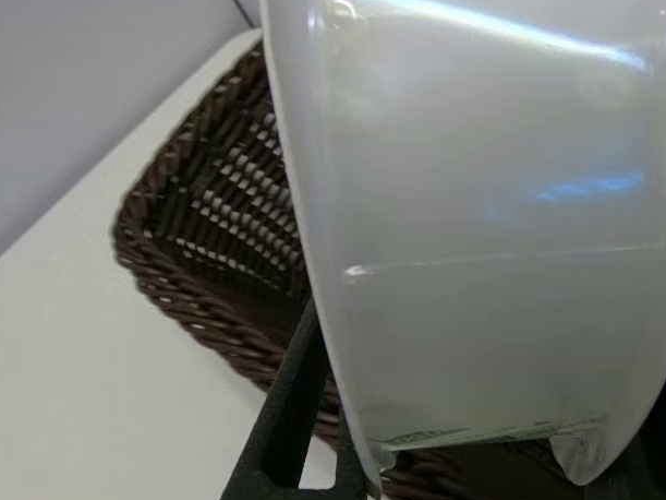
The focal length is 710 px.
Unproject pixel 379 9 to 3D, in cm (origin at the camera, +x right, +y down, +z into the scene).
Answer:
(0.4, -2.1, 6.4)

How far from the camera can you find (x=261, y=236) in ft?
1.171

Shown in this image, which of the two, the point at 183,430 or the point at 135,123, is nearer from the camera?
the point at 183,430

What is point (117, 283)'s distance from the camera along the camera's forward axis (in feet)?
1.512

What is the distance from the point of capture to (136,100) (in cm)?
57.3

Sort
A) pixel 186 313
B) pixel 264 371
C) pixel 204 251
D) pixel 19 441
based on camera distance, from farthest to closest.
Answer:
pixel 19 441 → pixel 204 251 → pixel 186 313 → pixel 264 371

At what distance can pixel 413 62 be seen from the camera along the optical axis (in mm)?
63

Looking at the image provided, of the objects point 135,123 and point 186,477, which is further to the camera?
point 135,123

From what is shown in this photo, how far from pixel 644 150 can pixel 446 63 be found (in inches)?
0.76

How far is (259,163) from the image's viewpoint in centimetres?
35.2

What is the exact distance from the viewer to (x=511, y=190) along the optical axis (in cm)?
6.3

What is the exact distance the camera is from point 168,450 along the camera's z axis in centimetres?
36.1

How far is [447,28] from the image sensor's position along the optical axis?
2.47 inches

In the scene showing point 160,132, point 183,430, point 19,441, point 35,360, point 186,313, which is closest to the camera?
point 186,313

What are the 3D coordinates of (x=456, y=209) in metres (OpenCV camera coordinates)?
(0.011, -0.004, 0.064)

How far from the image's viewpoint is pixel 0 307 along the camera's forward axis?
1.637ft

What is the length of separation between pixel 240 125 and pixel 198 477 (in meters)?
0.169

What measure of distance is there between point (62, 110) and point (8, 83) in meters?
0.041

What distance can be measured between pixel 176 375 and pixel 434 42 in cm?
35.1

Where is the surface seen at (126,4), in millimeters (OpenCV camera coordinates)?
(-147, -176, 539)

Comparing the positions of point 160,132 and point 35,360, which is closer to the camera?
point 35,360

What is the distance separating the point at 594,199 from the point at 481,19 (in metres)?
0.019
